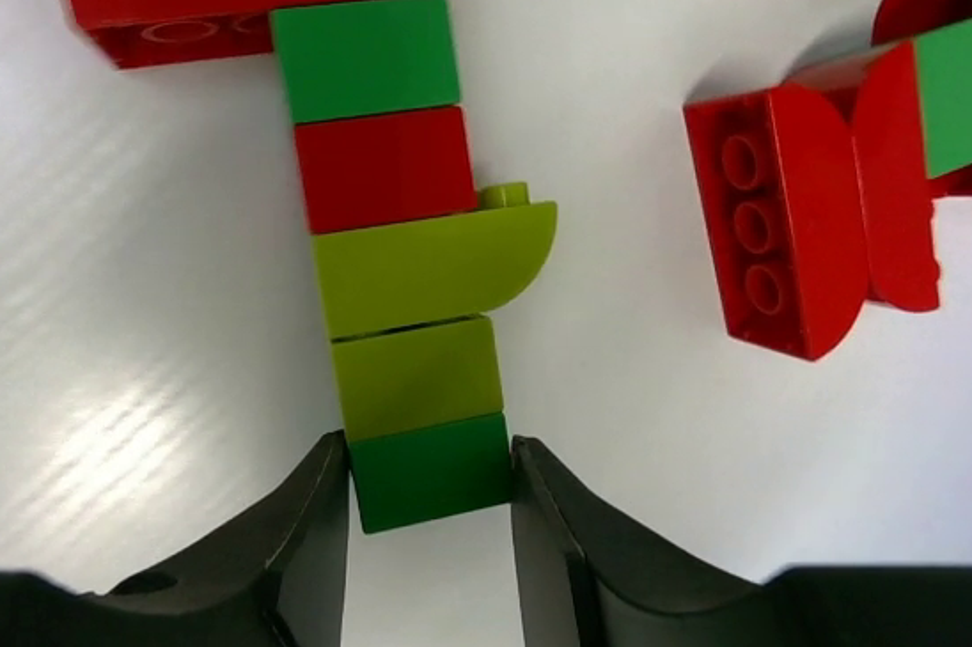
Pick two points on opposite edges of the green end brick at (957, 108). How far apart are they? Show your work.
Physical span ≈ 3.1 cm
Endpoints: (950, 26), (962, 167)
Apparent span = √((962 − 950)² + (167 − 26)²) = 142 px
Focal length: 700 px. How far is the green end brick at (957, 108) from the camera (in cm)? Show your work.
Distance from the camera = focal length × physical span / apparent span = 700 × 3.1 / 142 = 15.3 cm
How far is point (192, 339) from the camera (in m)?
0.158
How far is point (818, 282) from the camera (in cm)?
15.8
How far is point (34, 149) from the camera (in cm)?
14.2
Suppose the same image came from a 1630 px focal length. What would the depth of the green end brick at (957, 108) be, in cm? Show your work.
Distance from the camera = focal length × physical span / apparent span = 1630 × 3.1 / 142 = 35.6 cm
